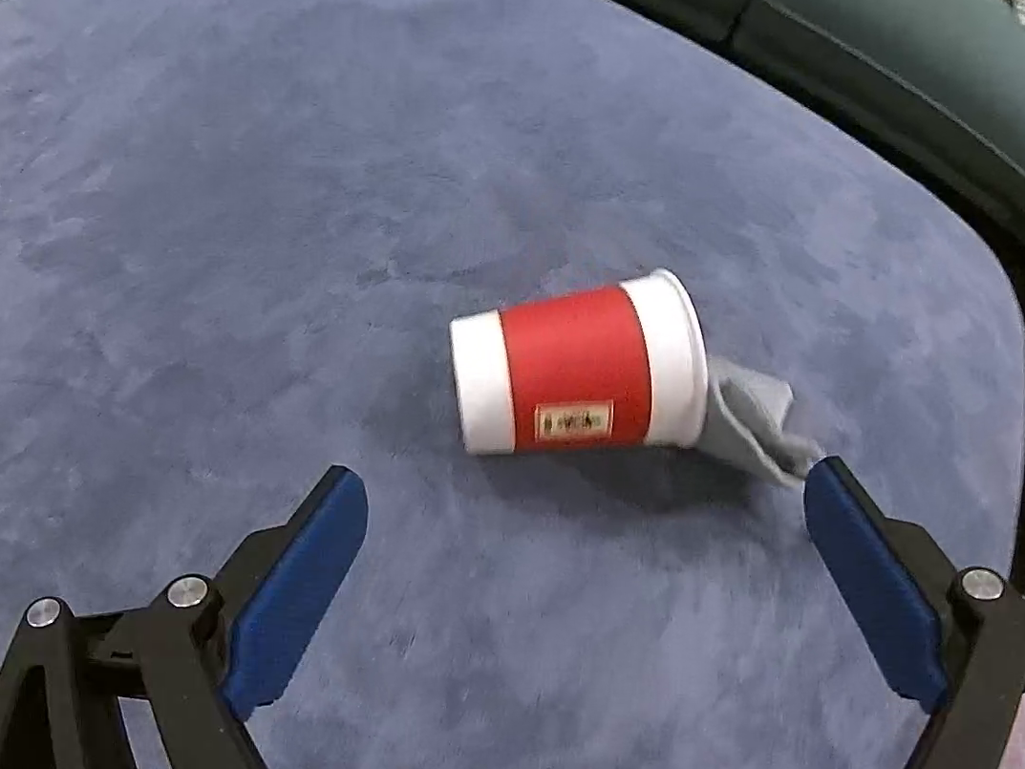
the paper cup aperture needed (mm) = 57
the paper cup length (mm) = 90
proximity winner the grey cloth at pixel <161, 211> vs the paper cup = paper cup
